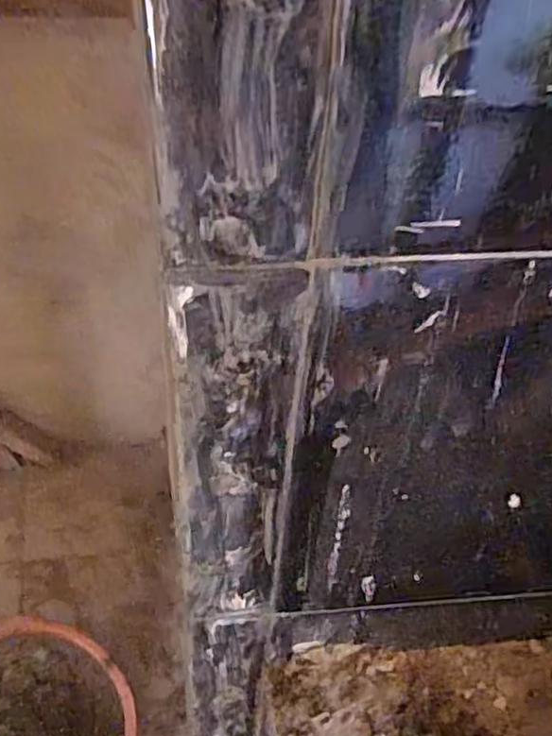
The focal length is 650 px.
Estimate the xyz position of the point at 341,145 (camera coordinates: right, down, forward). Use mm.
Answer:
(25, -84, 302)

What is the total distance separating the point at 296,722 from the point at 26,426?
134.1cm

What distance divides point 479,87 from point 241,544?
0.29 m

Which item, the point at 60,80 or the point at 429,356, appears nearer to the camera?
the point at 429,356

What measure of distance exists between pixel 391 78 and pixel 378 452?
0.20 metres

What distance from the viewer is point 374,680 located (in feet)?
1.73

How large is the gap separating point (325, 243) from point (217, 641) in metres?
0.35

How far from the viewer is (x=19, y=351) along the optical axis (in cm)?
159.2

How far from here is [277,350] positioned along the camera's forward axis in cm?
35.4

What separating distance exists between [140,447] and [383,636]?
123.1cm

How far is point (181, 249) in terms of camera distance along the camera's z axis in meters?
0.31

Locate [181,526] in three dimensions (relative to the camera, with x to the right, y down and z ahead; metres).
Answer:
(-0.064, 0.110, 0.422)

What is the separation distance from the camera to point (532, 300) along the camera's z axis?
1.196ft

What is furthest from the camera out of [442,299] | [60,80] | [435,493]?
[60,80]

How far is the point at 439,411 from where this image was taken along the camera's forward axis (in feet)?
1.31

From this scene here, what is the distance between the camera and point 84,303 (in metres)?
1.56

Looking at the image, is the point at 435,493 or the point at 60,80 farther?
the point at 60,80

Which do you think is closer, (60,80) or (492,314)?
(492,314)

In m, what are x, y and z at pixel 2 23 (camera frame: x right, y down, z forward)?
(-0.450, -0.527, 1.200)

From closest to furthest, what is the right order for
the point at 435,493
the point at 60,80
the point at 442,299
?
the point at 442,299 < the point at 435,493 < the point at 60,80

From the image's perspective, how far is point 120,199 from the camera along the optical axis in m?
1.46

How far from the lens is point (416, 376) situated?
0.38m

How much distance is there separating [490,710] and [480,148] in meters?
0.45
